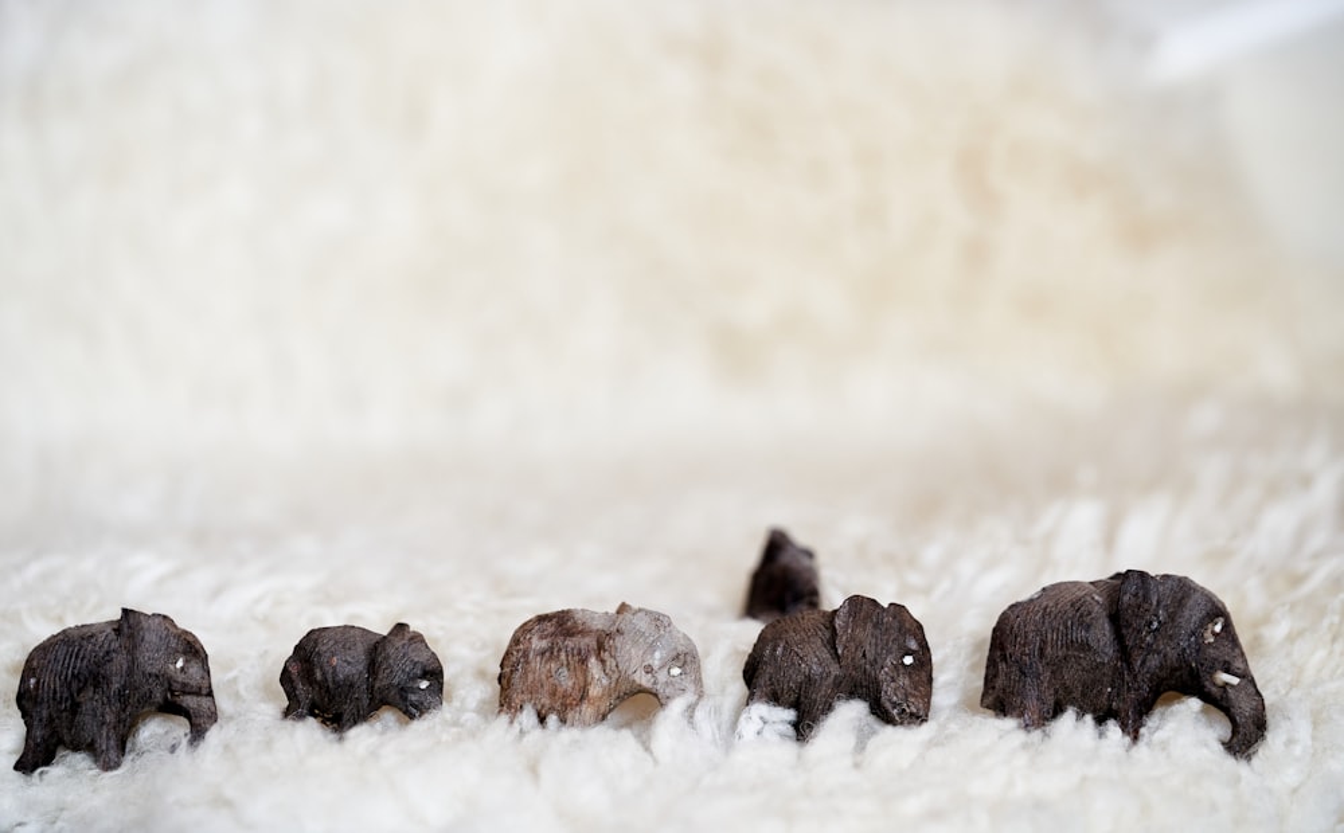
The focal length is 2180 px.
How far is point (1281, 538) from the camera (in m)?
0.50
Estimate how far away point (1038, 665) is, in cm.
40.7
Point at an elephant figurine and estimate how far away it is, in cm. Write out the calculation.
Position in the image: (1122, 656)
Edges: (991, 645), (1249, 664)
Apparent span = sqrt((1249 - 991)**2 + (664 - 645)**2) = 259 px
Actual span ~ 4.8 cm
Depth = focal length * actual span / apparent span = 2180 * 4.8 / 259 = 40.4 cm
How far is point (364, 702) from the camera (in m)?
0.41
